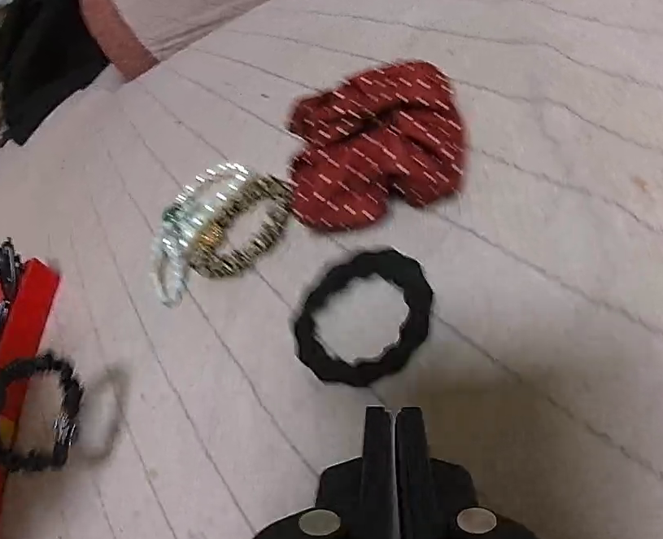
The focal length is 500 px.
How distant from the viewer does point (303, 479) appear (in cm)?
16.0

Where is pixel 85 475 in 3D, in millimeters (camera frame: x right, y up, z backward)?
(-130, -103, -221)

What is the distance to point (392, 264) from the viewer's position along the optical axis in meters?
0.192

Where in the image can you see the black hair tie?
(364, 317)

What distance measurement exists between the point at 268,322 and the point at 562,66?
0.175 metres

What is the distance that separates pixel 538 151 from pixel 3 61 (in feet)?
2.919

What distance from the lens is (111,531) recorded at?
0.192 metres

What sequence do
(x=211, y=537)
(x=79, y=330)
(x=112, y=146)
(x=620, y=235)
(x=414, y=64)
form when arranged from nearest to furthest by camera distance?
(x=620, y=235) < (x=211, y=537) < (x=414, y=64) < (x=79, y=330) < (x=112, y=146)

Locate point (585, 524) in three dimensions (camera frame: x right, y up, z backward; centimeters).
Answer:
(6.5, -6.7, -10.6)

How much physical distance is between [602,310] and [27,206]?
610 mm

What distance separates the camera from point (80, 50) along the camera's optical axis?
2.130ft

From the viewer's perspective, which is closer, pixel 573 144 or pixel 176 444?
pixel 573 144

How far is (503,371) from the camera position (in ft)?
0.474

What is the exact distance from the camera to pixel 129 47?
57.6 centimetres

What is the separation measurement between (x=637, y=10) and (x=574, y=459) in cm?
21.5

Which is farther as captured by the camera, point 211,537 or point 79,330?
point 79,330

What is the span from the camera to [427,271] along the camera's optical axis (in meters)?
0.181

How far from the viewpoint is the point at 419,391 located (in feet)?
0.514
